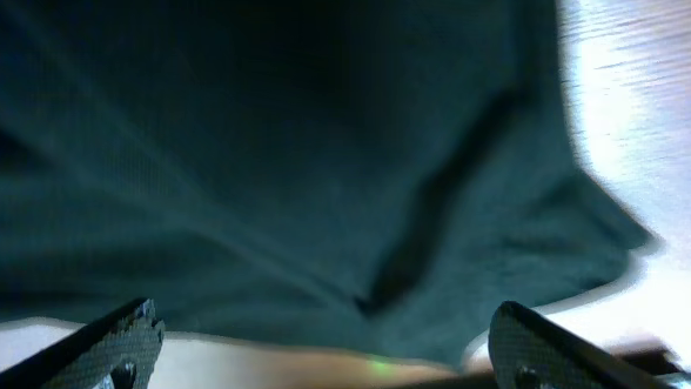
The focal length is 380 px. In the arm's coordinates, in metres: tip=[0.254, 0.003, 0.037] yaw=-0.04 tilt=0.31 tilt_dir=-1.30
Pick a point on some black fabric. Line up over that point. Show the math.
Black fabric: pixel (263, 151)
Where the gripper would land: (311, 193)
Gap right in the picture ≈ -0.015 m
Gap up in the picture ≈ 0.018 m
Picture right, in the arm's axes = (cos(yaw), sin(yaw)) = (cos(-0.04), sin(-0.04)) = (0.999, -0.040)
Picture up, in the arm's axes = (-sin(yaw), cos(yaw)) = (0.040, 0.999)
Move = gap right × picture right + gap up × picture up = -0.015 × (0.999, -0.040) + 0.018 × (0.040, 0.999) = (-0.014, 0.019) m
New position = tip + move = (0.254, 0.003) + (-0.014, 0.019) = (0.240, 0.022) m
Distance to move = √((-0.014)² + 0.019²) = 0.024 m
Lined up before moving (within 0.02 m)? 0.024 ≥ 0.02, so no
